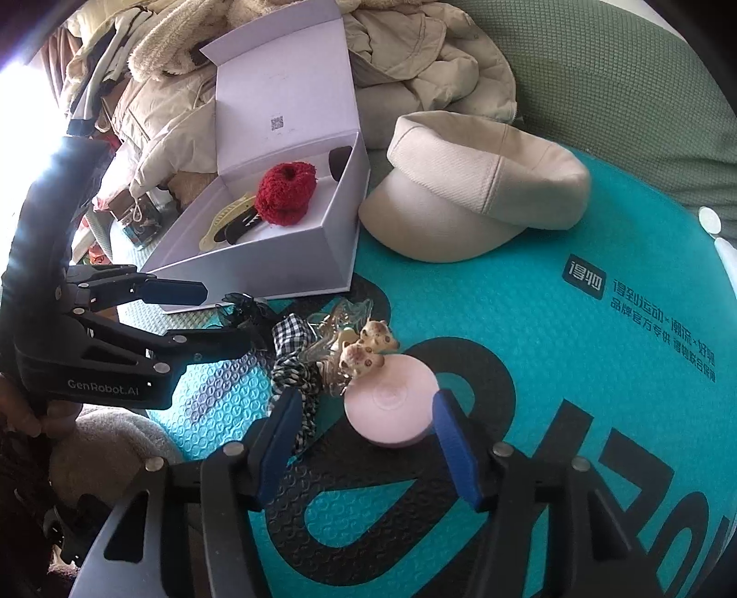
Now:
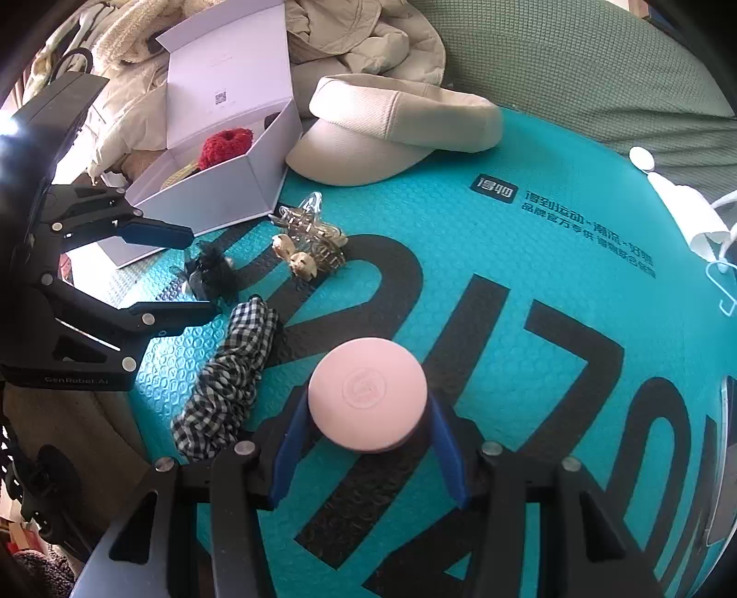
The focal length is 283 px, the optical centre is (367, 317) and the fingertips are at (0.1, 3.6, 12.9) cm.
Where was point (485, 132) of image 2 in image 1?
[580, 207]
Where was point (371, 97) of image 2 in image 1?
[469, 162]
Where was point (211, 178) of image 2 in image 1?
[279, 247]
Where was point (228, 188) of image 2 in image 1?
[298, 259]
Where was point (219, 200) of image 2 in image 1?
[287, 270]
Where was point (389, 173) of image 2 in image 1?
[480, 251]
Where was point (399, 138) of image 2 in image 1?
[496, 215]
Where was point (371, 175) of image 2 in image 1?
[461, 253]
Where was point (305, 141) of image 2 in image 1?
[384, 200]
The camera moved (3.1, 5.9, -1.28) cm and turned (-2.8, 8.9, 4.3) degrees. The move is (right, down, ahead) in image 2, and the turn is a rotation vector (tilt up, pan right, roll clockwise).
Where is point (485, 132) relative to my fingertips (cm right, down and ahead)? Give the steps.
Same point in image 1: (580, 207)
Lens distortion: too large to triangulate
Depth by eye ≈ 20.0 cm
Right of the camera ≈ 10.7 cm
Down from the camera ≈ -16.8 cm
Offset = (right, down, depth) − fingertips = (10.7, -16.8, 20.0) − (0.1, 3.6, 12.9) = (10.6, -20.4, 7.1) cm
Between the fingers? no
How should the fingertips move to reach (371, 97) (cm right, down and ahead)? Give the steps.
Same point in image 1: (469, 162)
Lens distortion: too large to triangulate
Depth by eye ≈ 17.4 cm
Right of the camera ≈ 0.4 cm
Down from the camera ≈ -17.4 cm
Offset = (right, down, depth) − fingertips = (0.4, -17.4, 17.4) − (0.1, 3.6, 12.9) = (0.3, -21.0, 4.5) cm
Between the fingers? no
